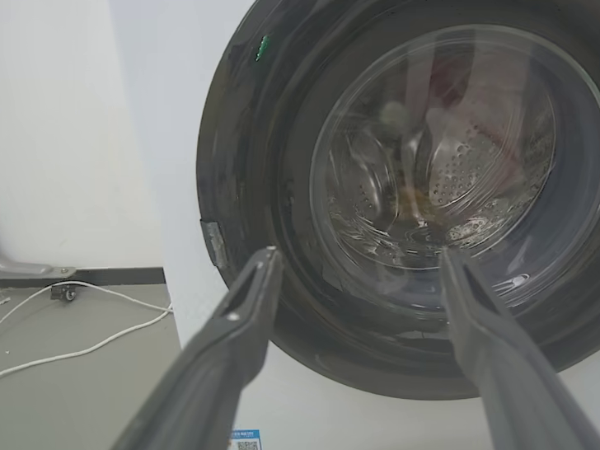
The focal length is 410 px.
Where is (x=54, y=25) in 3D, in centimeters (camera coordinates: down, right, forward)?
(-40.2, -49.0, 89.5)

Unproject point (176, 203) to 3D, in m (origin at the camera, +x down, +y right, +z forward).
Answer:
(-0.020, -0.114, 0.407)

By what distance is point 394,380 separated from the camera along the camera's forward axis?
1.489 ft

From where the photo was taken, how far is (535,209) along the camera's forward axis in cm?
42.9

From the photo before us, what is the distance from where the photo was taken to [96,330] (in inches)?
40.80

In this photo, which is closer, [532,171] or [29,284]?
[532,171]

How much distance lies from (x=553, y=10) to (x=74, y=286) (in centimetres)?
125.1

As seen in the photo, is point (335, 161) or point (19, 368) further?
point (19, 368)

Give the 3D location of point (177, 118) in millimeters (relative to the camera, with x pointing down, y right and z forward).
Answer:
(-92, -103, 370)

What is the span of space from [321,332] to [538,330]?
0.246 metres

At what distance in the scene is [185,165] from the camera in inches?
15.30

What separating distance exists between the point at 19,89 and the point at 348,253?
0.895 meters

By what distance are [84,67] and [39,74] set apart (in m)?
0.099

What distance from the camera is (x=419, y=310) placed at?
17.77 inches

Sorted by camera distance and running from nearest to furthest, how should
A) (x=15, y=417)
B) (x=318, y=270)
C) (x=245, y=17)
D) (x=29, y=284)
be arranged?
(x=245, y=17), (x=318, y=270), (x=15, y=417), (x=29, y=284)

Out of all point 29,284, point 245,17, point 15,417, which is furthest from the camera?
point 29,284

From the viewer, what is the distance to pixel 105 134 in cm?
101.6

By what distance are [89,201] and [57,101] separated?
0.809 feet

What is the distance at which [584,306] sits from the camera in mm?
400

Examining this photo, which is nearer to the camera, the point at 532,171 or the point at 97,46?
the point at 532,171

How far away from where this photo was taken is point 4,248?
1.170 metres

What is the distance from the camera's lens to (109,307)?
1121 millimetres

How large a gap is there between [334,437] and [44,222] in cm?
94.9
